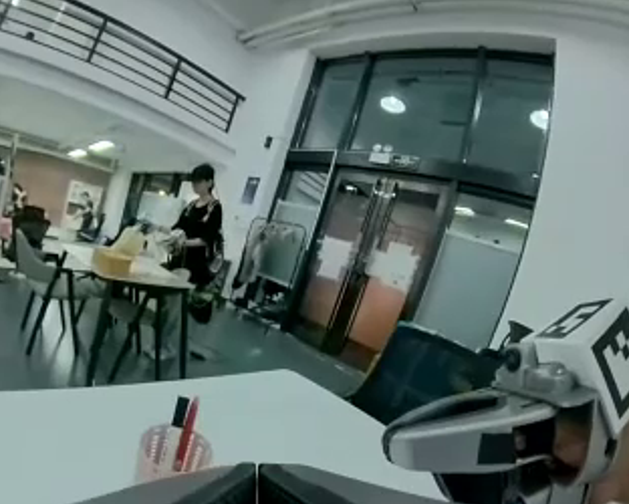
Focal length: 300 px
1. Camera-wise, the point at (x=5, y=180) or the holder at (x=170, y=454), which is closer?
holder at (x=170, y=454)
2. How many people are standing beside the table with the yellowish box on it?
One person is standing beside that table.
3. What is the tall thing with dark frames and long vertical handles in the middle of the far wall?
It is a set of glass double doors.
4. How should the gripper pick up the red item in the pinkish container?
Grip its upper end and lift straight up.
